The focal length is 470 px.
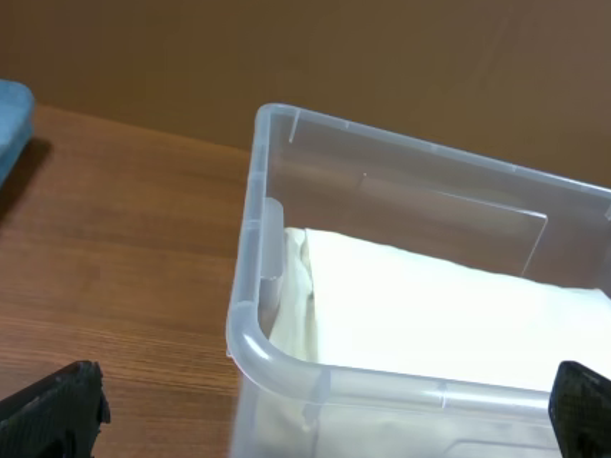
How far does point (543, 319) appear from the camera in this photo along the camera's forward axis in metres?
0.333

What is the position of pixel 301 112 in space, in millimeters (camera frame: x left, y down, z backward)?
(3, -93, -372)

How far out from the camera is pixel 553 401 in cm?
9.3

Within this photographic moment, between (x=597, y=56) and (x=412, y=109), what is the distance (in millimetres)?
237

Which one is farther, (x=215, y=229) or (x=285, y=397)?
(x=215, y=229)

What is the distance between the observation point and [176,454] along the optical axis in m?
0.257

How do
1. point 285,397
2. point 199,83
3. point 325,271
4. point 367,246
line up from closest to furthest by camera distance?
point 285,397 → point 325,271 → point 367,246 → point 199,83

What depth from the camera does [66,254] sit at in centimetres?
36.8

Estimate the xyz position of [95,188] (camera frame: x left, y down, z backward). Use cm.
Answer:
(20.0, -3.9, -45.3)

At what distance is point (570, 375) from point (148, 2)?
1.797ft

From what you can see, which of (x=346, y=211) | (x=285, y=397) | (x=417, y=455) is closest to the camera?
(x=285, y=397)

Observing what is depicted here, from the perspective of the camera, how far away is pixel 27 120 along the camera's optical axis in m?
0.445

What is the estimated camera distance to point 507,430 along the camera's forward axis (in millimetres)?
171

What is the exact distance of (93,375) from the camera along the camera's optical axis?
0.315 feet

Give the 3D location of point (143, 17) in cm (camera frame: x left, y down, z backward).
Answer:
(17.7, -23.3, -51.5)

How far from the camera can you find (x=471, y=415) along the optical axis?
0.163m

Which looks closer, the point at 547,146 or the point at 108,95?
the point at 108,95

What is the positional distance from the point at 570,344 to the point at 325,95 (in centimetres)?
38.8

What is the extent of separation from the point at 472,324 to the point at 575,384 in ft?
0.765

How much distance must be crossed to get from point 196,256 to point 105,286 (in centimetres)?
7.9

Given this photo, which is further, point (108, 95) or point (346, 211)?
point (108, 95)

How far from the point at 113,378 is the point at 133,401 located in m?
0.020

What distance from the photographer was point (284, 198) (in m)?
0.405
